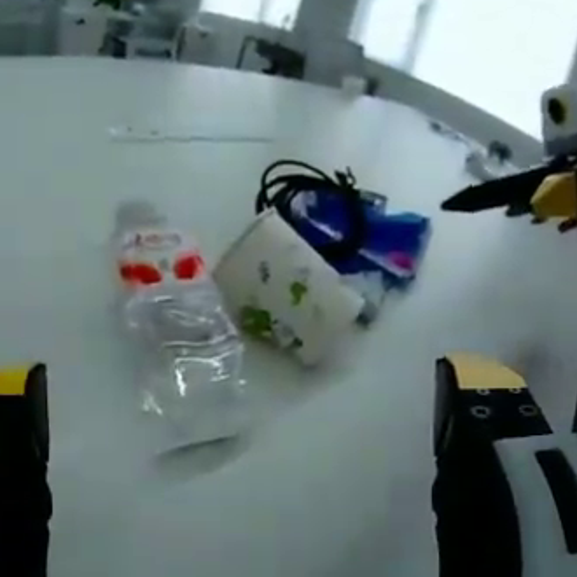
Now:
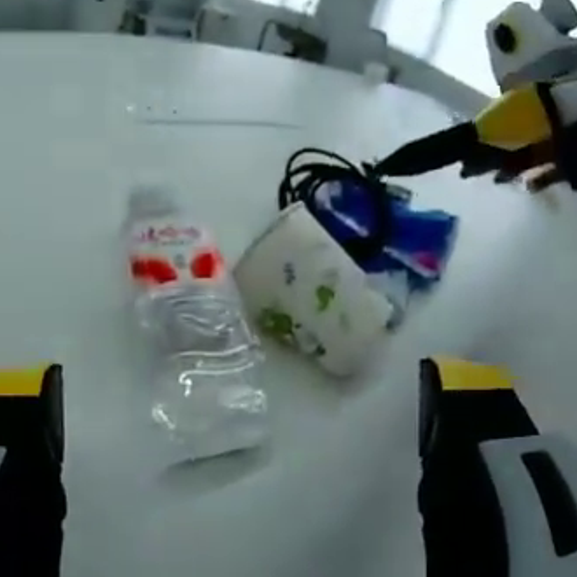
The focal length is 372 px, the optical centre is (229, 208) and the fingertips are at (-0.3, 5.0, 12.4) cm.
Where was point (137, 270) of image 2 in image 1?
[125, 273]
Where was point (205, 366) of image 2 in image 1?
[191, 355]
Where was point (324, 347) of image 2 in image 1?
[300, 339]
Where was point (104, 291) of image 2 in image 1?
[92, 294]
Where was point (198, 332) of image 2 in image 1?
[183, 325]
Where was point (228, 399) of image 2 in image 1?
[213, 389]
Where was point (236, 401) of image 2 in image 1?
[222, 390]
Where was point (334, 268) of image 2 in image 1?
[306, 266]
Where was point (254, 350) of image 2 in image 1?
[234, 340]
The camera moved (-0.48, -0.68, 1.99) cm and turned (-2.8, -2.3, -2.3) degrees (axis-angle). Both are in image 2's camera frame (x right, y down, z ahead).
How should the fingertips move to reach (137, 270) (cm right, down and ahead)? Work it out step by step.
Match in image 1: (125, 273)
Lens distortion: small
With the camera's turn undone = (125, 273) rotated by (2.8, 2.3, 2.3) degrees = (139, 250)
Shift in y = 250 − 270 = -20 px
Pixels from centre = 250 − 208 = 42 px
Depth = (focal length × move down − pixels from centre × move ahead) ÷ shift = (372 × (-0.68) − 42 × 1.99) ÷ (-20) = (-252.96 − 83.58) ÷ (-20) = -336.54 ÷ (-20) = 16.8 cm
Right of the camera = (x − centre x) × depth ÷ focal length = (137 − 229) × 16.8 ÷ 372 = -4.2 cm
Down from the camera = (y − centre y) × depth ÷ focal length = (270 − 208) × 16.8 ÷ 372 = 2.8 cm
From the fingertips = (right, down, depth) − fingertips = (-4.2, 2.8, 16.8) − (-0.3, 5.0, 12.4) = (-3.9, -2.2, 4.4) cm
If I closed now, would that point be between the fingertips? no
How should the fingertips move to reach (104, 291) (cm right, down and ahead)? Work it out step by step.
Match in image 1: (92, 294)
Lens distortion: too large to triangulate
Depth by eye ≈ 21.1 cm
Right of the camera ≈ -7.6 cm
Down from the camera ≈ 5.0 cm
From the fingertips = (right, down, depth) − fingertips = (-7.6, 5.0, 21.1) − (-0.3, 5.0, 12.4) = (-7.3, 0.0, 8.7) cm
If I closed now, would that point be between the fingertips? no
